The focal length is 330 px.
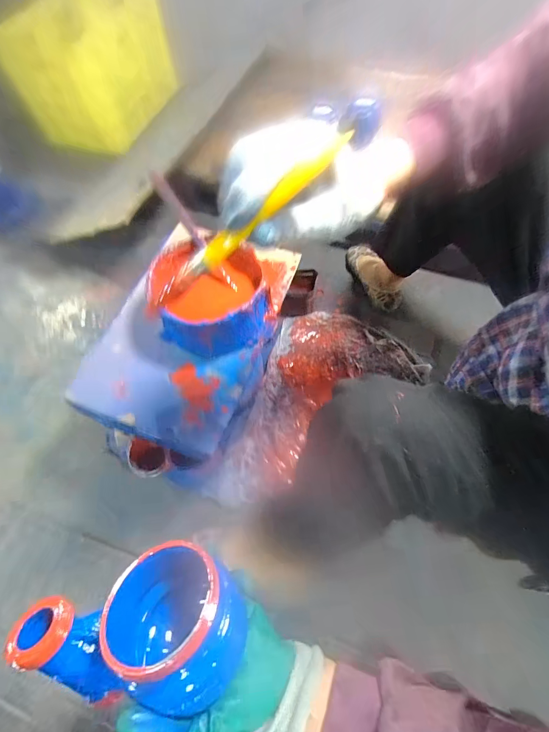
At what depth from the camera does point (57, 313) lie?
87.5cm

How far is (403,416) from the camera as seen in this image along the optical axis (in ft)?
0.818

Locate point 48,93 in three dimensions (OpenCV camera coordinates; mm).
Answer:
(-698, -843, 1013)

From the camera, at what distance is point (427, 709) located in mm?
237

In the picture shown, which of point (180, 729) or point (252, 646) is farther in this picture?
point (252, 646)

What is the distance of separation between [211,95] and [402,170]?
889 mm

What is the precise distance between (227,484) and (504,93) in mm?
660

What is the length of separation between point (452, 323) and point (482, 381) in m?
0.360

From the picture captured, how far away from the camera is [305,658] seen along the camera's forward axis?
0.281m

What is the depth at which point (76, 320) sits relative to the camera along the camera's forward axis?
34.75 inches

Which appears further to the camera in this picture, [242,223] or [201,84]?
[201,84]

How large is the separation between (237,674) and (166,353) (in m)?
0.396

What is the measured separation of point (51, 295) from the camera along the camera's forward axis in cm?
89.5

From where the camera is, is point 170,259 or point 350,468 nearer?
point 350,468

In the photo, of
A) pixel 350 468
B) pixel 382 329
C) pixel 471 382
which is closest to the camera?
pixel 350 468

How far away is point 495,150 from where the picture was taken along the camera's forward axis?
0.989ft

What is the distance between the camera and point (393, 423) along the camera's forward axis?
248 millimetres

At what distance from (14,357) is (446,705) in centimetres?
98.4

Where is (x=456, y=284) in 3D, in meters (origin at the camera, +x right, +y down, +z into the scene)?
(0.451, -0.201, 0.811)

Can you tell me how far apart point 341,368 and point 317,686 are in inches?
21.65

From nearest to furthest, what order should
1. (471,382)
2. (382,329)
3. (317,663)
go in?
(317,663) → (471,382) → (382,329)

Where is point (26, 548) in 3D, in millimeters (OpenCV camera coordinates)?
(-474, 349, 628)

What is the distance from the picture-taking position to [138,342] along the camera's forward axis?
0.514 meters
